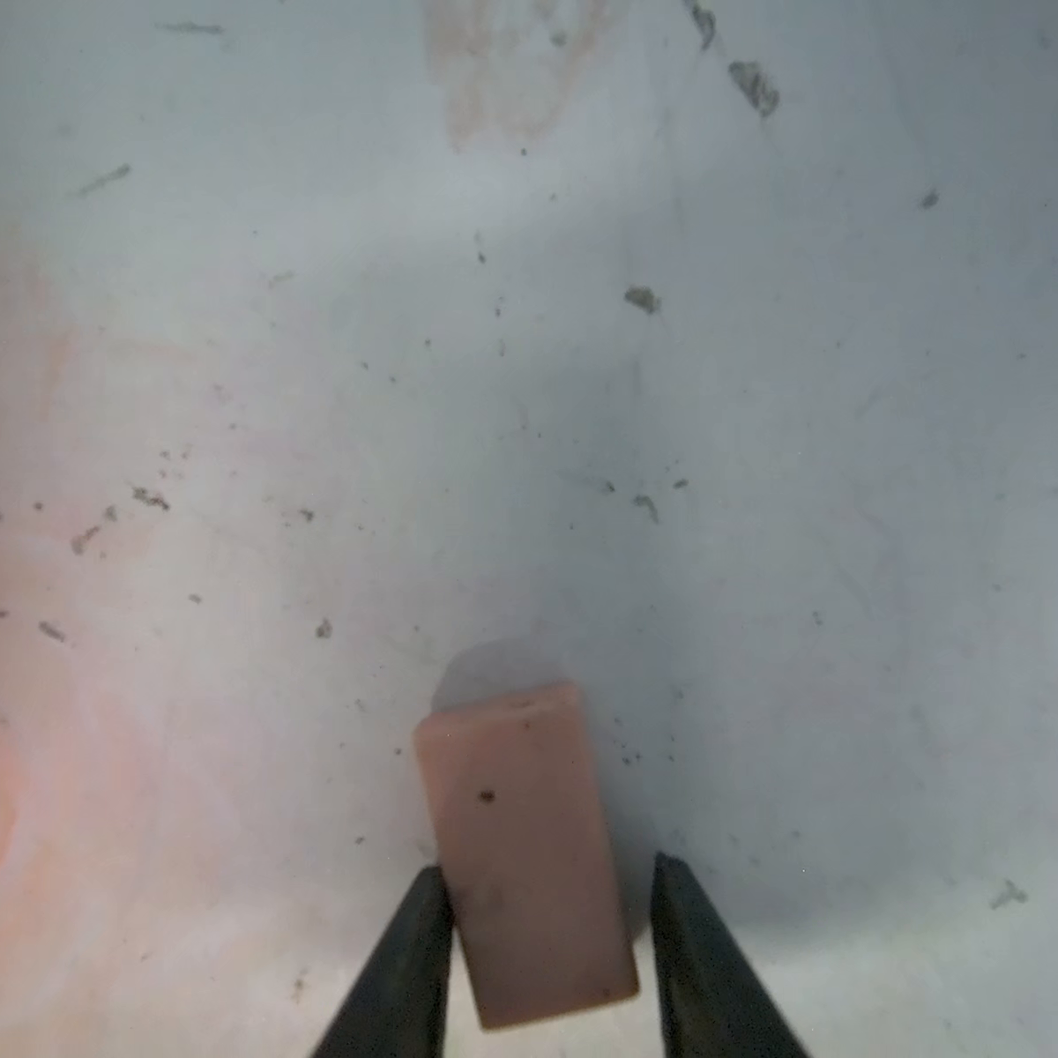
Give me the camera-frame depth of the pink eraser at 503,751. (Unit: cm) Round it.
9 cm.
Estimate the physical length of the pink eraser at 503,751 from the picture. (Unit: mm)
46 mm.
